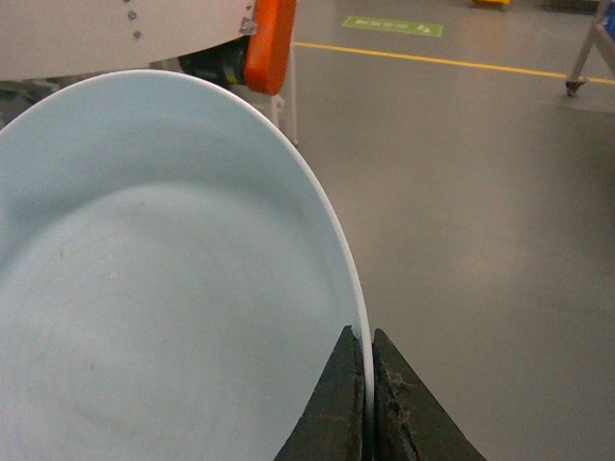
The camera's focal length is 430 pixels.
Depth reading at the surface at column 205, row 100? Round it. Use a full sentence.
The distance from the camera to the surface at column 205, row 100 is 12 cm.
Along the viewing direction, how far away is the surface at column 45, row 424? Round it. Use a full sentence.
The picture puts the surface at column 45, row 424 at a depth of 13 cm.
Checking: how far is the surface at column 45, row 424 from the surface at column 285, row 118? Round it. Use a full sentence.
The 3D distance between the surface at column 45, row 424 and the surface at column 285, row 118 comes to 186 cm.
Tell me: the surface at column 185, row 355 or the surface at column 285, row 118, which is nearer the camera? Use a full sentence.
Between the surface at column 285, row 118 and the surface at column 185, row 355, the nearer to the camera turns out to be the surface at column 185, row 355.
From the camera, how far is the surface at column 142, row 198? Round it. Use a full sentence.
In this image, the depth of the surface at column 142, row 198 is roughly 14 cm.
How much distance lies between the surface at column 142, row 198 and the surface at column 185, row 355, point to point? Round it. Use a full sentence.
The vector from the surface at column 142, row 198 to the surface at column 185, row 355 has a length of 5 cm.
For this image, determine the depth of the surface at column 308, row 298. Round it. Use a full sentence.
Looking through the camera, the surface at column 308, row 298 is about 11 cm away.
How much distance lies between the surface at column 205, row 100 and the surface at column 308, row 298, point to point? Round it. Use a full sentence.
The distance separating the surface at column 205, row 100 and the surface at column 308, row 298 is roughly 6 cm.
